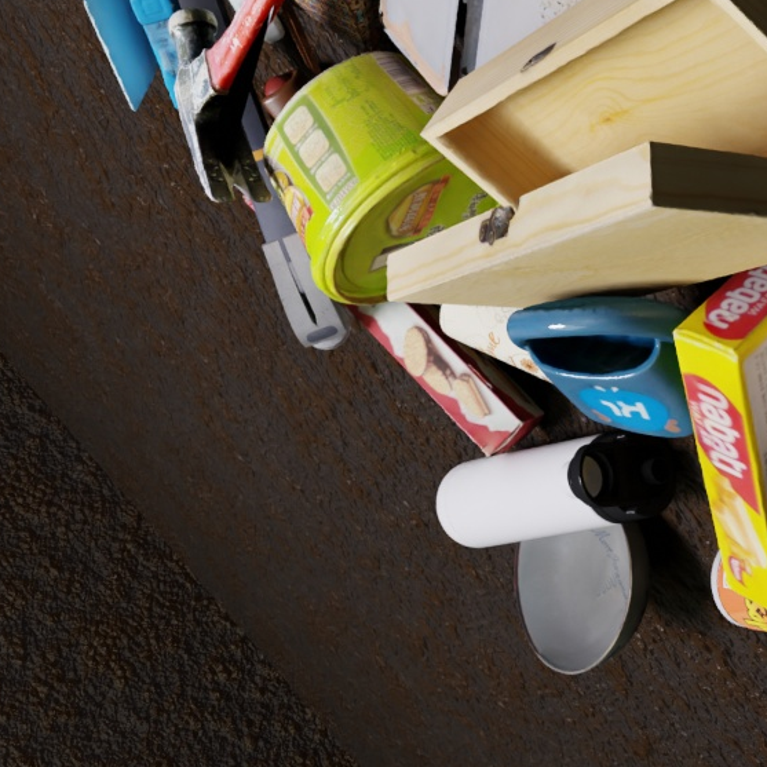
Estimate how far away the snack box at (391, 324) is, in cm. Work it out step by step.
Edge pixels: (251, 207), (537, 423)
Real size across the view ≈ 27.2 cm
Size in pixels = √((537 − 251)² + (423 − 207)²) = 358 px
Focal length ≈ 1260 px
Distance from the camera = focal length × real size ÷ size in pixels = 1260 × 27.2 ÷ 358 = 95.7 cm
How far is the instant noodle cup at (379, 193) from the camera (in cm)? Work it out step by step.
Edge pixels: (283, 106), (385, 299)
Real size across the view ≈ 13.3 cm
Size in pixels = √((385 − 283)² + (299 − 106)²) = 218 px
Distance from the camera = focal length × real size ÷ size in pixels = 1260 × 13.3 ÷ 218 = 76.9 cm
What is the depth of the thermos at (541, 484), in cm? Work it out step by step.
Edge pixels: (436, 514), (677, 465)
Real size across the view ≈ 17.8 cm
Size in pixels = √((677 − 436)² + (514 − 465)²) = 246 px
Distance from the camera = focal length × real size ÷ size in pixels = 1260 × 17.8 ÷ 246 = 91.2 cm
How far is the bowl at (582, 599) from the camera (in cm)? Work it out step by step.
Edge pixels: (582, 530), (581, 673)
Real size across the view ≈ 11.0 cm
Size in pixels = √((582 − 581)² + (673 − 530)²) = 143 px
Distance from the camera = focal length × real size ÷ size in pixels = 1260 × 11.0 ÷ 143 = 96.9 cm
